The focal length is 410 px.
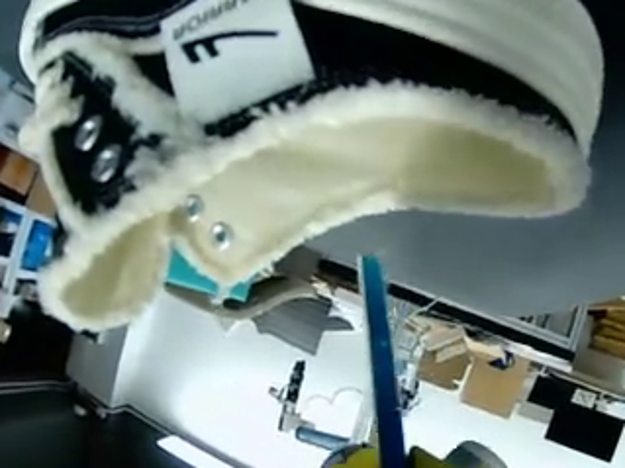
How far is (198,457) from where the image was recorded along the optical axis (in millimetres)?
3597

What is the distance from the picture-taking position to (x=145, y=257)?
155 mm

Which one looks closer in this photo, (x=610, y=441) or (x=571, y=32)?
(x=571, y=32)

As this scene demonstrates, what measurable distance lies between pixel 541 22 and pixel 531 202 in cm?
5.4

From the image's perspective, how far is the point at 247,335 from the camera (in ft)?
11.71

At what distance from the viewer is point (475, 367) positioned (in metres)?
1.65

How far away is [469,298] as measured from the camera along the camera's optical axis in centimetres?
63.6

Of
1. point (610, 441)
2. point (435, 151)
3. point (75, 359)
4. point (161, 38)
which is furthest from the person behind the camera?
point (75, 359)

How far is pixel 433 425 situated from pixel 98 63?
10.880 ft

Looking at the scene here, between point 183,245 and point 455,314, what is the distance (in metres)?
1.29

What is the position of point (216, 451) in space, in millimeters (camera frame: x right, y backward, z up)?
(-1033, -3588, -2082)

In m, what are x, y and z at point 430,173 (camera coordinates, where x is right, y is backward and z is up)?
(0.038, -0.132, 0.021)

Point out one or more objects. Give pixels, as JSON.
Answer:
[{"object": "thin blue insole", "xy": [381, 349]}]

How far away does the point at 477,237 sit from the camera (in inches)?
12.51

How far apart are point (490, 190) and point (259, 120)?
2.93 inches

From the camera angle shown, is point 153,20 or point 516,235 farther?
point 516,235

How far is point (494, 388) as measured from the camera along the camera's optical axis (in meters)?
1.60

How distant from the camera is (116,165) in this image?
9.8 cm
